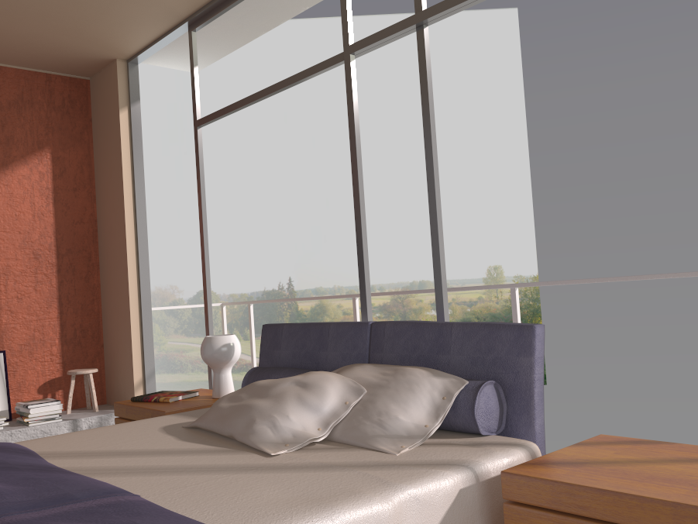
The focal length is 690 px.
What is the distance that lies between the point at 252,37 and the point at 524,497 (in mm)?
4495

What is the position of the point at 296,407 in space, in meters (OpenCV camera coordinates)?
(-0.19, 0.53, 2.48)

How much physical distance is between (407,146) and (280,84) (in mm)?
19030

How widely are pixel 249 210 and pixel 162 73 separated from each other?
212 inches

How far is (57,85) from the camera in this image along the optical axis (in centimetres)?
593

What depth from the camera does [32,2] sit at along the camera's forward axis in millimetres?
4575

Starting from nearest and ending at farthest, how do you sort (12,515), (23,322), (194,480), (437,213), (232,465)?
(12,515), (194,480), (232,465), (437,213), (23,322)

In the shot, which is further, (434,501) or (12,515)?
(434,501)

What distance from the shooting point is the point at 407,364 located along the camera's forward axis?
9.26 feet

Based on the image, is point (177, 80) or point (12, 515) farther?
point (177, 80)

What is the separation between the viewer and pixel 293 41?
22955 mm

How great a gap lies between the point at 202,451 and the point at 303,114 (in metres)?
21.2

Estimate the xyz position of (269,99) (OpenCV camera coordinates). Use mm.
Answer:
(-2621, -5383, 22822)

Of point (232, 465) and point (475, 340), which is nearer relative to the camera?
point (232, 465)

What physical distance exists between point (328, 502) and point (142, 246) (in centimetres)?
437

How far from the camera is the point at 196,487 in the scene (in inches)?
76.3

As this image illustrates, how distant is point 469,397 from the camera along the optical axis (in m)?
2.36

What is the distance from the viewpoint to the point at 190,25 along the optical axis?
504cm

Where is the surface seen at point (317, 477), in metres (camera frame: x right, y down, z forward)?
(-0.09, 0.62, 1.96)

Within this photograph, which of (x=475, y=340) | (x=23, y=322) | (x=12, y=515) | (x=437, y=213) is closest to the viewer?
(x=12, y=515)

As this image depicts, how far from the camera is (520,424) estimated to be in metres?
2.39

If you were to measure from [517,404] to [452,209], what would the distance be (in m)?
20.8

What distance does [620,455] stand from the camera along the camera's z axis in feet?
6.56
